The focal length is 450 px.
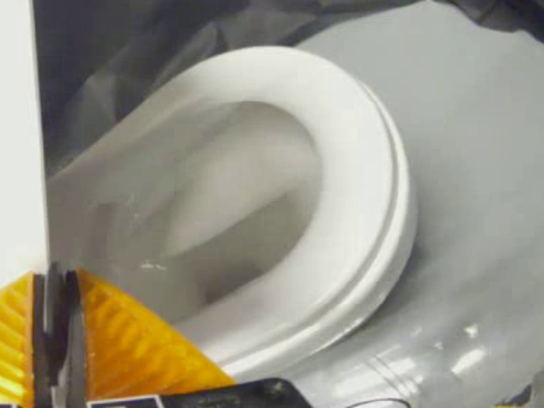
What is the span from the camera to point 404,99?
610 mm

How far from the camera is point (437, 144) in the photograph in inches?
21.72

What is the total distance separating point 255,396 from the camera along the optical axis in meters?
0.09

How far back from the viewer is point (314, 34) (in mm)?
786

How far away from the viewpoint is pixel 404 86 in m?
0.62

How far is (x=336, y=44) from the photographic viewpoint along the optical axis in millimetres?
740

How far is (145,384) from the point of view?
0.318ft

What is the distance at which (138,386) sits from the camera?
3.77 inches
